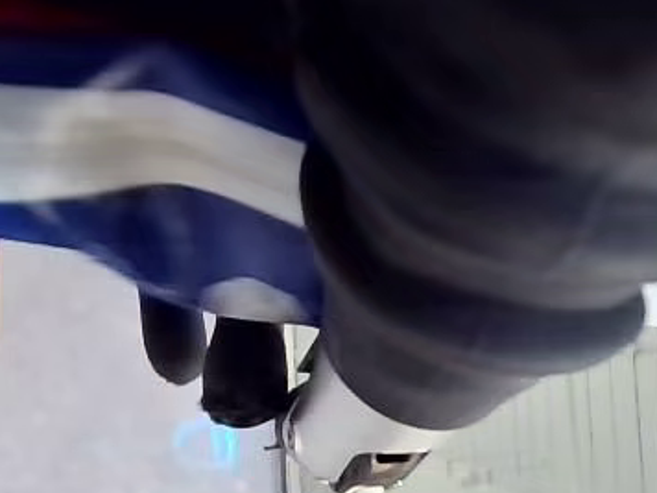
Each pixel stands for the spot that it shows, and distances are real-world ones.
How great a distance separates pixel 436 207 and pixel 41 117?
0.195 ft

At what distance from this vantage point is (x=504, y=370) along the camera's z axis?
0.09 m

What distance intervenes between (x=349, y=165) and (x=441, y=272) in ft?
0.07

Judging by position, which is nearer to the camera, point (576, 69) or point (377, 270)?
point (576, 69)

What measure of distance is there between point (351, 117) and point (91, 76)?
0.131ft

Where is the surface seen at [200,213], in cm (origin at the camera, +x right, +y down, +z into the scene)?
(-2.2, -0.5, 9.8)

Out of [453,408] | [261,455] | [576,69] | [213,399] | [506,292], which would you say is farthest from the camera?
[261,455]

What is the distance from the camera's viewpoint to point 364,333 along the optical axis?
0.10 metres

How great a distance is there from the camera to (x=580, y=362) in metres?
0.09

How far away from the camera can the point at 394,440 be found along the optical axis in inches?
5.08

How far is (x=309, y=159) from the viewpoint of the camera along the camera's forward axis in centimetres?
8.9

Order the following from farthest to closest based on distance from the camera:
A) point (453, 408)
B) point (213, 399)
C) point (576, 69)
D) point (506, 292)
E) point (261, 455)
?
point (261, 455)
point (213, 399)
point (453, 408)
point (506, 292)
point (576, 69)

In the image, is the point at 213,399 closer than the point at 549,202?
No

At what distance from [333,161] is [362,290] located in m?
0.02

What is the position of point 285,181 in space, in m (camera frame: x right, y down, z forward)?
(-0.007, -0.010, 0.095)

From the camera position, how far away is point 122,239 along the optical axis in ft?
0.33

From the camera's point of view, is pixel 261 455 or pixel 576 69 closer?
pixel 576 69

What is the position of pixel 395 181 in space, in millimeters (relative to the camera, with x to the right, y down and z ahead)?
(9, -8, 78)

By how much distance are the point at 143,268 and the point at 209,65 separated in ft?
0.14

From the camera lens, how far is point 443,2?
0.06m

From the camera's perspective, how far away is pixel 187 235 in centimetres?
10.1

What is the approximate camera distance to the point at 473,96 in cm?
6.7

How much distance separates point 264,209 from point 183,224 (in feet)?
0.05
